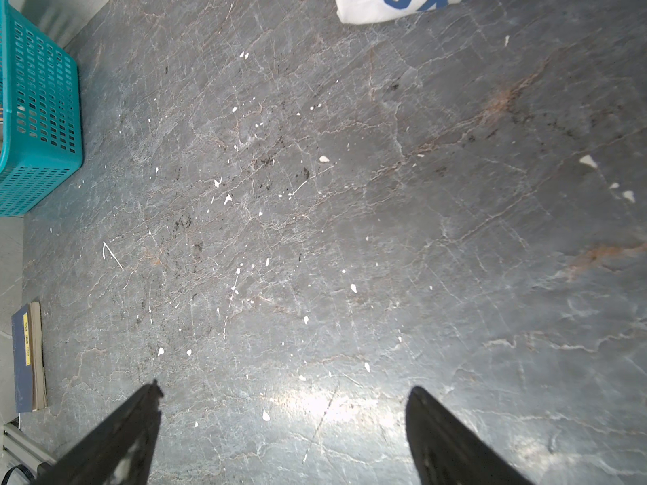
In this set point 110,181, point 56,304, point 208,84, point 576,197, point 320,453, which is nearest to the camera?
point 576,197

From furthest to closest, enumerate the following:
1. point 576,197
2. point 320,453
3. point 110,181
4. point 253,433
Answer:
point 110,181 > point 253,433 > point 320,453 > point 576,197

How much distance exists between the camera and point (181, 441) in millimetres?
286

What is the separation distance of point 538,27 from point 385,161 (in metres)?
0.109

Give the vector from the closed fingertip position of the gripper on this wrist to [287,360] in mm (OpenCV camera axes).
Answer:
(-18, 49, 148)

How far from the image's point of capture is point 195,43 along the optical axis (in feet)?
1.007

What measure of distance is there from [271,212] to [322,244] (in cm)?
6.0

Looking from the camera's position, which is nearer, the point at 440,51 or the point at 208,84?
the point at 440,51

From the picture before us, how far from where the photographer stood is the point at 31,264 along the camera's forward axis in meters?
0.476

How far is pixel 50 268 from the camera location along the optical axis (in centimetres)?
43.8

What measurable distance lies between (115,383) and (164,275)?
6.93 inches

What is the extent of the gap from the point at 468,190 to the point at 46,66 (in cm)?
59.0

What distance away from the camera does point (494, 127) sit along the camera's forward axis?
193 millimetres

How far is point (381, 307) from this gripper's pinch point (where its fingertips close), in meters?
0.133

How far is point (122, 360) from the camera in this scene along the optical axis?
0.337 metres

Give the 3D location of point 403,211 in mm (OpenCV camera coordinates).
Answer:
(57, -21, 211)

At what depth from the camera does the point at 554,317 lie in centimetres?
17.8

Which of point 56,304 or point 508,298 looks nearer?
point 508,298

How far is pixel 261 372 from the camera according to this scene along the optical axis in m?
0.251

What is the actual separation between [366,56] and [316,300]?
191 millimetres

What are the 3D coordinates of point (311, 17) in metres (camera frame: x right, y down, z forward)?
(-0.012, -0.191, 0.247)

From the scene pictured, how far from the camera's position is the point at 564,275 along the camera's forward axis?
0.582ft

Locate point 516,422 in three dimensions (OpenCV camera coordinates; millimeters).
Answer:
(114, 101, 182)

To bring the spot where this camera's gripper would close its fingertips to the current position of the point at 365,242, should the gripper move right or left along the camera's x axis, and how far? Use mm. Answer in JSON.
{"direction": "right", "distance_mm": 46}

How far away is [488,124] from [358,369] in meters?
0.184

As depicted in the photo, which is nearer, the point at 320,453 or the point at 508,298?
the point at 508,298

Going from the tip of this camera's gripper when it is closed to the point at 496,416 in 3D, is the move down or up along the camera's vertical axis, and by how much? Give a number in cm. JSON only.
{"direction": "down", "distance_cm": 5.0}
